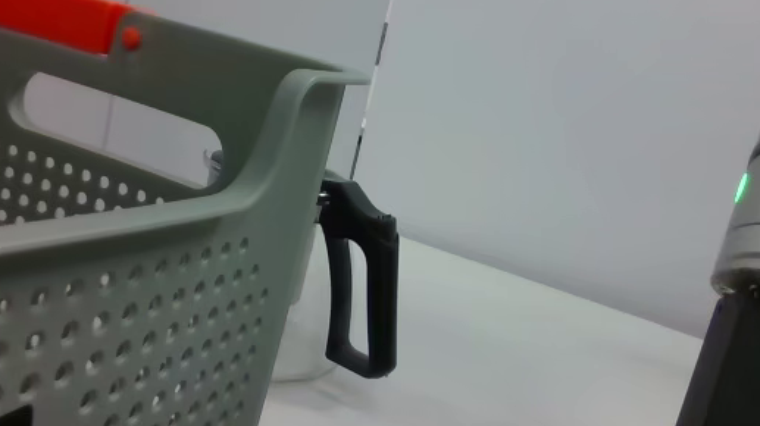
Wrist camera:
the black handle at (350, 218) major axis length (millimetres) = 106
